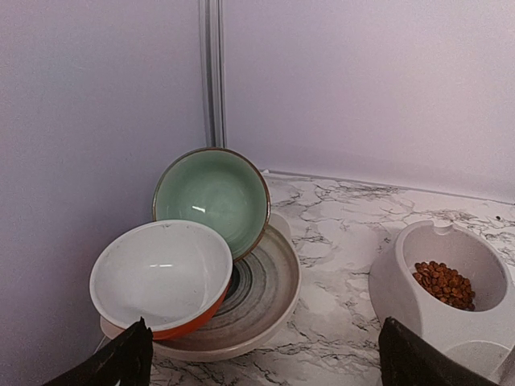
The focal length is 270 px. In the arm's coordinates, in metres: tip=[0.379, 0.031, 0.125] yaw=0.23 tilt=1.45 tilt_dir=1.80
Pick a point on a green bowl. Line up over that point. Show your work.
Green bowl: pixel (213, 188)
Where the gripper would land: below the image
Offset right in the image: about -0.053 m
Offset up in the image: about 0.200 m
Image right, in the arm's axes = (cos(yaw), sin(yaw)) = (cos(0.23), sin(0.23)) = (0.974, 0.228)
Image up, in the arm's axes = (-sin(yaw), cos(yaw)) = (-0.228, 0.974)
Move = offset right * image right + offset up * image up = -0.053 * (0.974, 0.228) + 0.200 * (-0.228, 0.974) = (-0.097, 0.183) m
Target = tip + move = (0.379, 0.031) + (-0.097, 0.183) = (0.282, 0.214) m
Distance to move = sqrt((-0.097)^2 + 0.183^2) = 0.207 m
Lined up before moving (within 0.02 m)? 0.207 >= 0.02, so no
